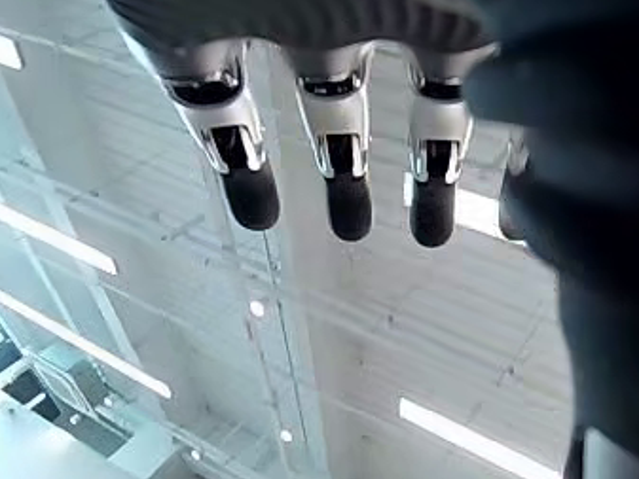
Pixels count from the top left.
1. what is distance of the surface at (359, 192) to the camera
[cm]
19.3 centimetres
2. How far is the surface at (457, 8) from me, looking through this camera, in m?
0.064 metres
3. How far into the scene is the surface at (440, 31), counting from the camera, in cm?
8.0 centimetres
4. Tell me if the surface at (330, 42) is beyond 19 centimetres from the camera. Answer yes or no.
No
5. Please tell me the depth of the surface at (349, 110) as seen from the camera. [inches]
4.7 inches
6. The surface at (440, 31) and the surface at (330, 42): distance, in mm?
15 millimetres
